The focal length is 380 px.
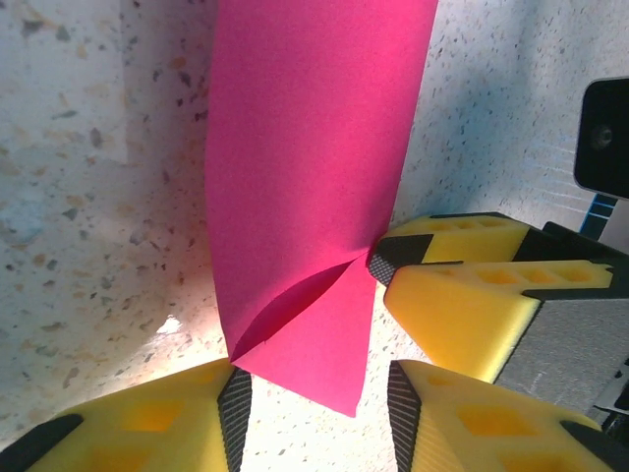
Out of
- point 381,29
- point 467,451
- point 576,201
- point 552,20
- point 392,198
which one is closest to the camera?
point 467,451

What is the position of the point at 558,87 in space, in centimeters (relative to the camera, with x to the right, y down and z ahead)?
(16.2, -9.8, 25.0)

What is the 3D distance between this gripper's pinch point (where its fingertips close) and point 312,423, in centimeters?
9.2

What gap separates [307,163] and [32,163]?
0.203 ft

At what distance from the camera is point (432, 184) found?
0.563 feet

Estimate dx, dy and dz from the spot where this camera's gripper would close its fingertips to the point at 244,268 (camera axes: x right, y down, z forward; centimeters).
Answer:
(-2.0, -2.5, 1.0)

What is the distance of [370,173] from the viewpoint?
5.03 inches

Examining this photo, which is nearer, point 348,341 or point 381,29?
point 381,29

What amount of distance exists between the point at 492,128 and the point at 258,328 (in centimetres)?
16.2

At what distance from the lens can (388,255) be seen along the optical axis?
0.470ft

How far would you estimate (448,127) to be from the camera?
0.536ft

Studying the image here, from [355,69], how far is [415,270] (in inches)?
2.39

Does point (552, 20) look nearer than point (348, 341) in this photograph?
No

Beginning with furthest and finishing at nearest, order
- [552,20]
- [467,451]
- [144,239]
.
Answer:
[552,20] → [144,239] → [467,451]

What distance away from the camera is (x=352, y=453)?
218 millimetres

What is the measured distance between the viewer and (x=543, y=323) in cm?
9.8

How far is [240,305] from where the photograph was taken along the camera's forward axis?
0.10 metres

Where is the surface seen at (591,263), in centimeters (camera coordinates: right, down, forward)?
(8.6, 0.9, 11.8)

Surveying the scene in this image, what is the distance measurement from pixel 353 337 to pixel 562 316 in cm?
8.3

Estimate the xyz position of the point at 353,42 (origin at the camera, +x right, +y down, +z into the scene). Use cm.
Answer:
(1.0, -5.1, 10.1)

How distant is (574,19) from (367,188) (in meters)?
0.20

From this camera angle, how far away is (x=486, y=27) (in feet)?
0.51

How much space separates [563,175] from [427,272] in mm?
316

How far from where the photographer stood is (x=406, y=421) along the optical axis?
7.7cm

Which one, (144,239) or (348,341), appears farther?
(348,341)

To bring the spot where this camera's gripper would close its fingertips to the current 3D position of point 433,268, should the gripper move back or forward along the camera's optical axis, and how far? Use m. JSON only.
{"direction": "forward", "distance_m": 0.022}

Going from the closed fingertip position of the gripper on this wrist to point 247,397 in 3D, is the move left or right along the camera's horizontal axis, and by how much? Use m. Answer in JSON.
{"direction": "left", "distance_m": 0.017}
